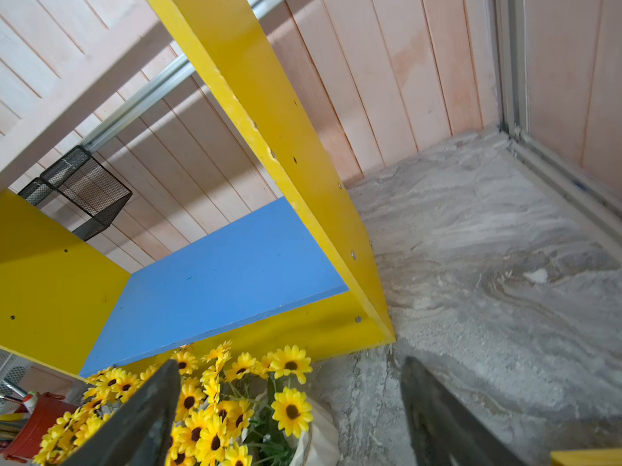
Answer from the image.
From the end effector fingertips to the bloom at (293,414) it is 7.9 in.
